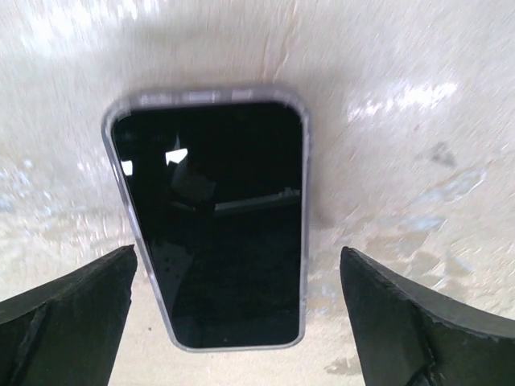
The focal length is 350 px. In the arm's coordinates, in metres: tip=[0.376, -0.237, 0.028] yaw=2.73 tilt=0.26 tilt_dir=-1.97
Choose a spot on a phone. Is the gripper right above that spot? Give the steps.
Phone: pixel (209, 146)
Spot straight below the gripper: (238, 235)
Error right in the image ≈ -0.010 m
Error up in the image ≈ 0.044 m
Image right, in the arm's axes = (cos(yaw), sin(yaw)) = (cos(2.73), sin(2.73)) = (-0.916, 0.400)
Image up, in the arm's axes = (-sin(yaw), cos(yaw)) = (-0.400, -0.916)
Move = error right × image right + error up × image up = -0.010 × (-0.916, 0.400) + 0.044 × (-0.400, -0.916) = (-0.008, -0.044) m
New position = tip + move = (0.376, -0.237) + (-0.008, -0.044) = (0.368, -0.281) m
Distance to move = √((-0.008)² + (-0.044)²) = 0.045 m
Lined up (within 0.02 m)? 0.045 ≥ 0.02, so no
